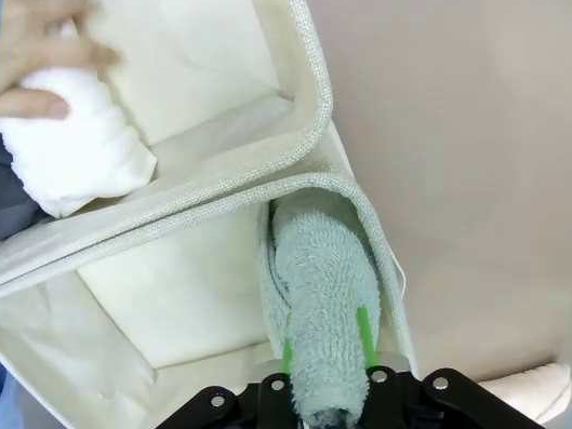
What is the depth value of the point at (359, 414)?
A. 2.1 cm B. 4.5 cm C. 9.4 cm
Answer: C
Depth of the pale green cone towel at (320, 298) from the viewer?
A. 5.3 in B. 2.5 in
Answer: A
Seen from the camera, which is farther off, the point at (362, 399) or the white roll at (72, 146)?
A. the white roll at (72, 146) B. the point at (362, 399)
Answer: A
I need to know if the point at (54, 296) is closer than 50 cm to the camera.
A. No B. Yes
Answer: B
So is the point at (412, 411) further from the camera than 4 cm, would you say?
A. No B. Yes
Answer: B
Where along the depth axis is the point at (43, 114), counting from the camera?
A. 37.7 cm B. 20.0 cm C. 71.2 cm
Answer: B
